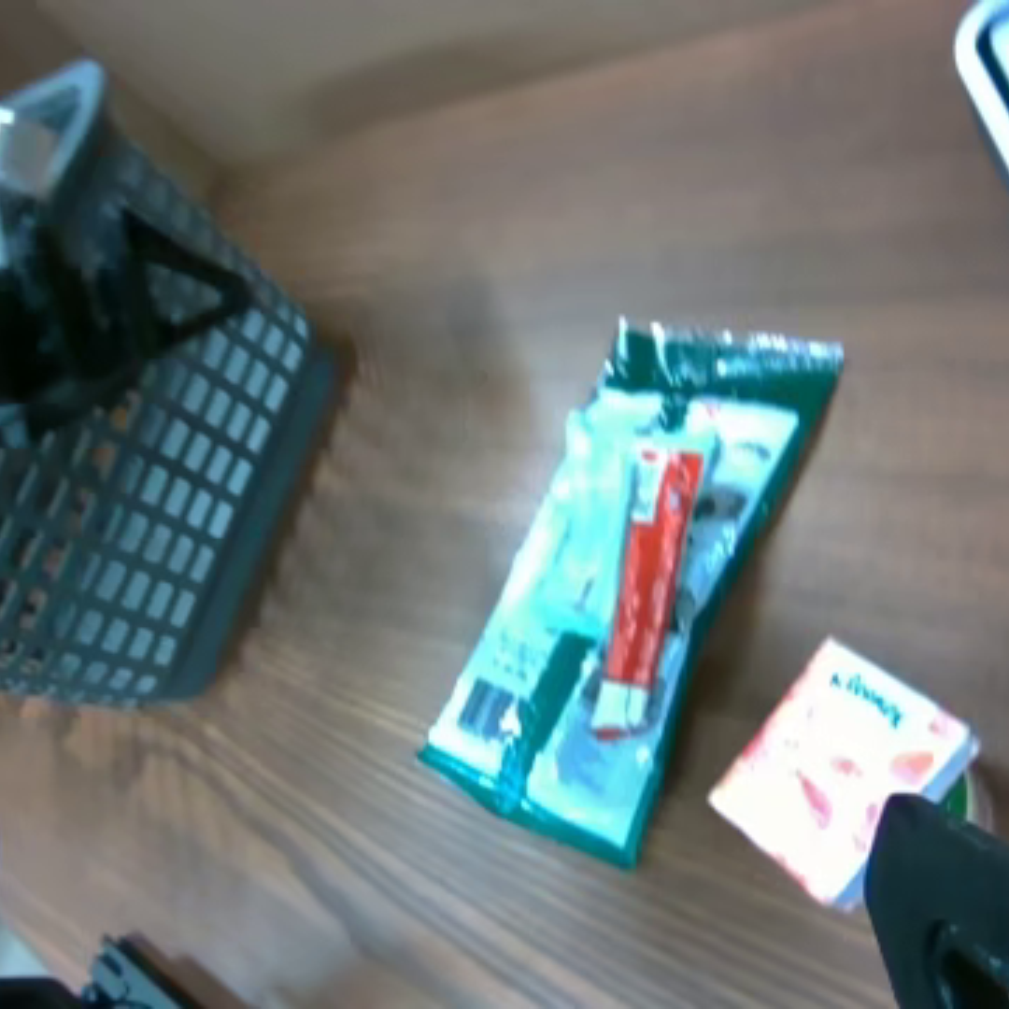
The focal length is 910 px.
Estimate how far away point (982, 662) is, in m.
0.386
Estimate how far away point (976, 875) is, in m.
0.077
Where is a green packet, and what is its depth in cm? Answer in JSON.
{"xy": [716, 390], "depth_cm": 51.3}
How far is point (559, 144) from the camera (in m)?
0.705
